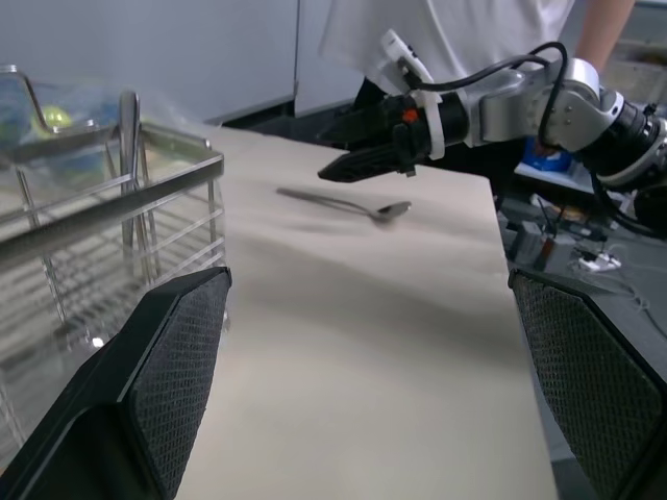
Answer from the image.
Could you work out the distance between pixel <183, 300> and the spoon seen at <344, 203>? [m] 0.456 m
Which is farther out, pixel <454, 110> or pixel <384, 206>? pixel <384, 206>
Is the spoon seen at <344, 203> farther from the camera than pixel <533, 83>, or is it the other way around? the spoon seen at <344, 203>
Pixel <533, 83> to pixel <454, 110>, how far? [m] 0.066 m
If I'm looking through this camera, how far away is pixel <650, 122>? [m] 0.331 m
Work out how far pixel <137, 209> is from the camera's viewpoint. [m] 0.191 m
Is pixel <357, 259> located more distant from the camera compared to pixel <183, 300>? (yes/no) yes
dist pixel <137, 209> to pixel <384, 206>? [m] 0.377 m
